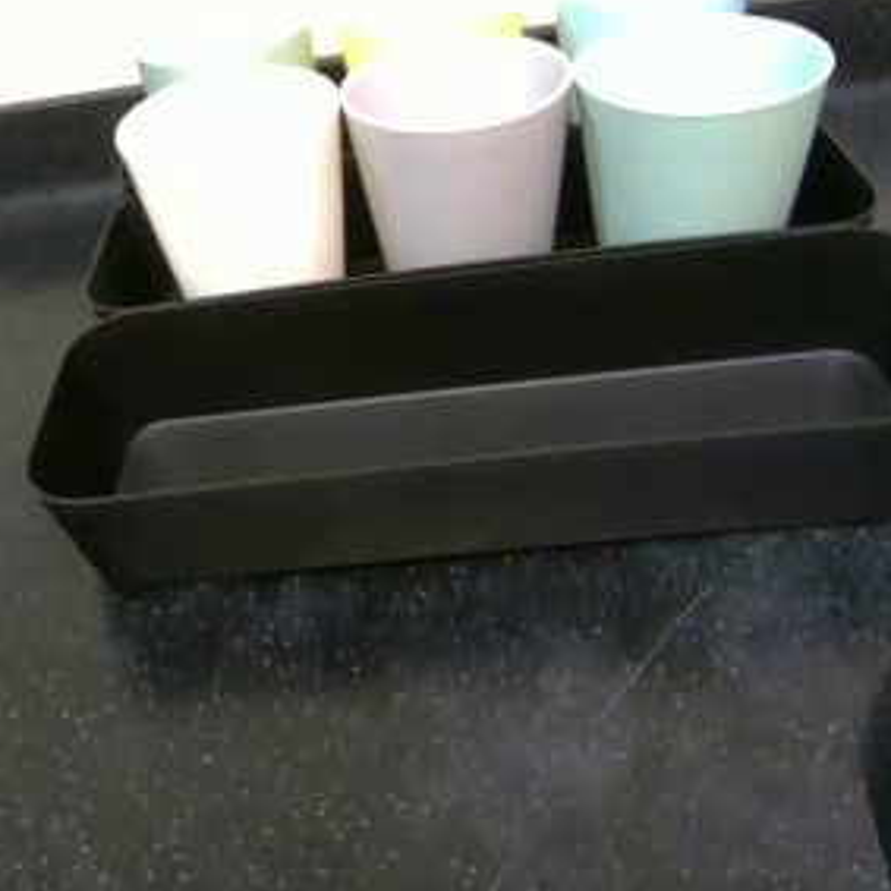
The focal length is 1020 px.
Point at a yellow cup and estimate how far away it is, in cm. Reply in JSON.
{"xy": [373, 33], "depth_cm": 40.1}
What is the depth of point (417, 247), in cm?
35.0
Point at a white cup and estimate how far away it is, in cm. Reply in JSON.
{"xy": [228, 140], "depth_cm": 36.6}
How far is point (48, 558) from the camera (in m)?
0.32
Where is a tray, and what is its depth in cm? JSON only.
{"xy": [738, 382], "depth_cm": 32.7}
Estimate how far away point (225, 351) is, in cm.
33.9
